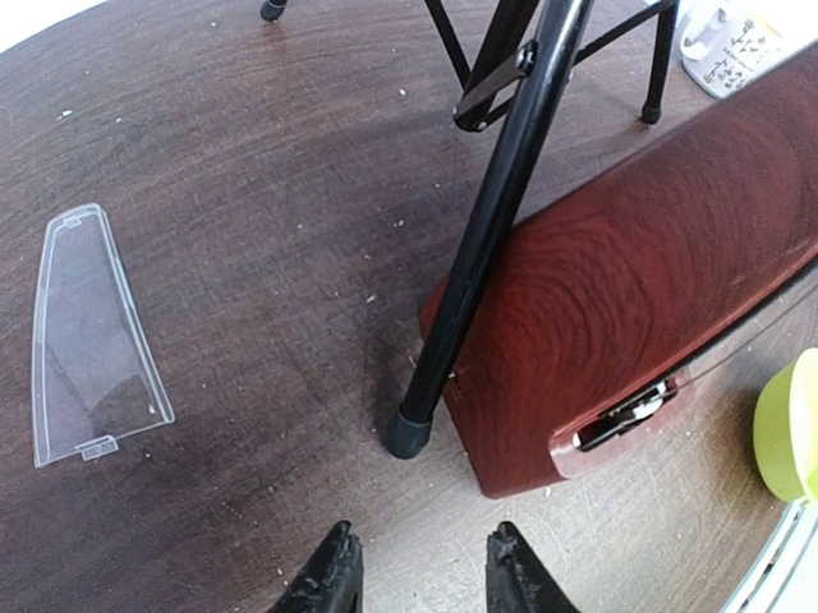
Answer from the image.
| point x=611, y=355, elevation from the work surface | 106 mm. |
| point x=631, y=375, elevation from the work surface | 108 mm. |
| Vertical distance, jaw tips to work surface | 94 mm. |
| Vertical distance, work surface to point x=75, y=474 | 0 mm. |
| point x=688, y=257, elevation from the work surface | 138 mm. |
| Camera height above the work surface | 198 mm. |
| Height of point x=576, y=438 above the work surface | 70 mm. |
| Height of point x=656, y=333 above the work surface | 121 mm. |
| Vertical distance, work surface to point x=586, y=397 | 91 mm. |
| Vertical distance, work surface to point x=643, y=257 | 128 mm. |
